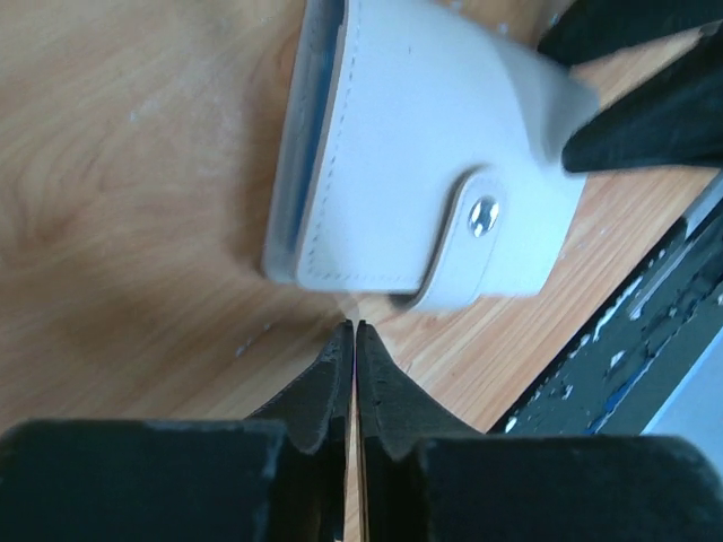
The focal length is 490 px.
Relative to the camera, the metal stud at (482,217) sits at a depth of 14 centimeters.
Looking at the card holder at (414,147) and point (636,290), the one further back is point (636,290).
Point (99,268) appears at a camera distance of 11 centimeters.
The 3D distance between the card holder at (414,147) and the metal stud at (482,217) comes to 3 centimeters.
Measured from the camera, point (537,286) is 17 centimeters away.
